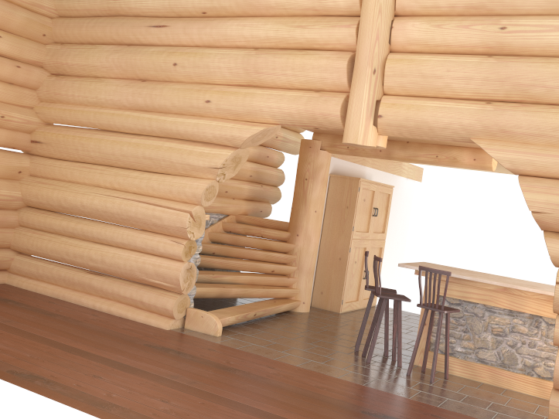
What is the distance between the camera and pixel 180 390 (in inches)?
249

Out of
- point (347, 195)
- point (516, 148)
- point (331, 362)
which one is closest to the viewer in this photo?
point (516, 148)

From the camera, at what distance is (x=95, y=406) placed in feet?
18.3

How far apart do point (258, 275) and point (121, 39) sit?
425 cm

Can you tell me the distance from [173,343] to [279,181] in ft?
18.7

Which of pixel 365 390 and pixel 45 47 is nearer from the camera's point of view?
pixel 365 390

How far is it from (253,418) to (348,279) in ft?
21.4

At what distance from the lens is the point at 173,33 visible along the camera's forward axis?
9034 millimetres

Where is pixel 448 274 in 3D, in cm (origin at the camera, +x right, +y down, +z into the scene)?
(196, 75, 806)

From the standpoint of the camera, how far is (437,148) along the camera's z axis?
10.6m

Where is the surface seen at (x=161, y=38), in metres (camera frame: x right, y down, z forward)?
(-1.59, -2.31, 9.16)

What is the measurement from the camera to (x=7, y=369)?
6124 millimetres

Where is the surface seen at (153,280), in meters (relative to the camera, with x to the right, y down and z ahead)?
(-1.64, 0.92, 8.89)

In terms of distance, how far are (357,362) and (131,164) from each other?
398 centimetres

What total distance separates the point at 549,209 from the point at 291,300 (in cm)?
557

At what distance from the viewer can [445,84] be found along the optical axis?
728 centimetres

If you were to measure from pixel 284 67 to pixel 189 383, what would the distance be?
382 cm

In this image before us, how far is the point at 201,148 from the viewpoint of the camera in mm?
8799

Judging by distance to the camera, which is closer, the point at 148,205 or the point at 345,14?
the point at 345,14

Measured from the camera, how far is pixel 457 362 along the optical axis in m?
8.71

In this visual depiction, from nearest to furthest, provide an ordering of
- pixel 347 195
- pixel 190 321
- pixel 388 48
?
pixel 388 48 < pixel 190 321 < pixel 347 195

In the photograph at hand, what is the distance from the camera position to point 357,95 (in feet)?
24.9

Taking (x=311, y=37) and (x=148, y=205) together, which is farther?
(x=148, y=205)
